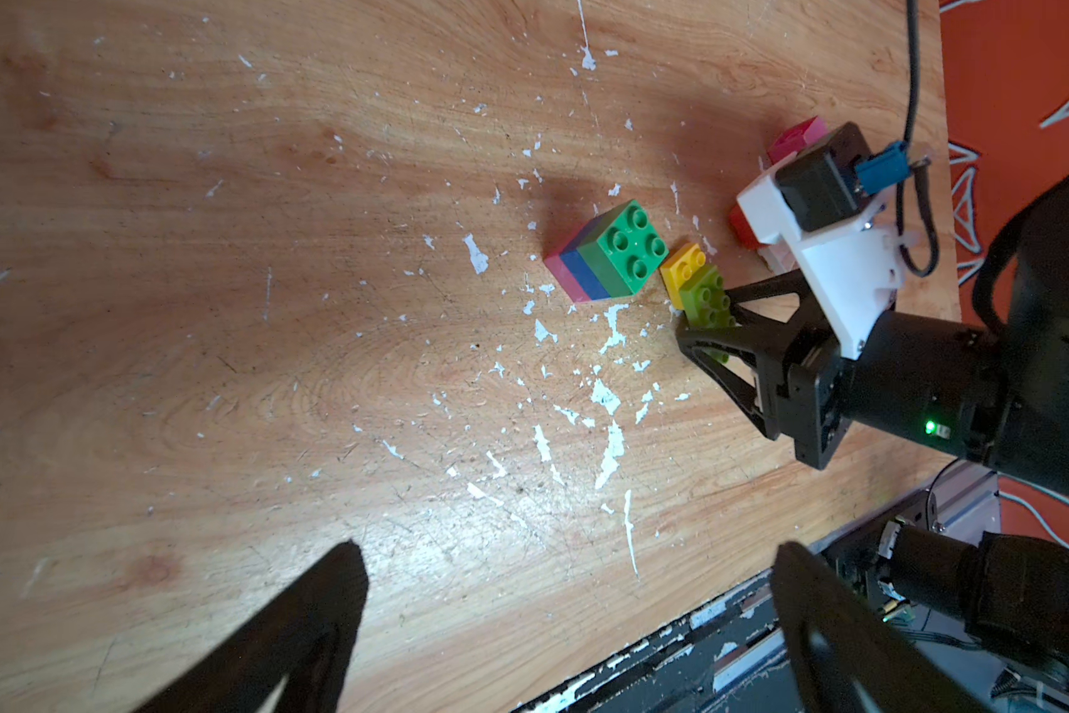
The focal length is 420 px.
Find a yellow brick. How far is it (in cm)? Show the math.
Pixel: (678, 269)
Opposite edges: (668, 293), (693, 243)
Span in the image = sqrt((693 - 668)^2 + (293 - 243)^2) = 56 px
Real span ≈ 3.5 cm
Depth = focal length * real span / span in the image = 420 * 3.5 / 56 = 26.2 cm
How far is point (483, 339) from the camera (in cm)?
22.3
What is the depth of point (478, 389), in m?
0.22
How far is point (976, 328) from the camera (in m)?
0.20
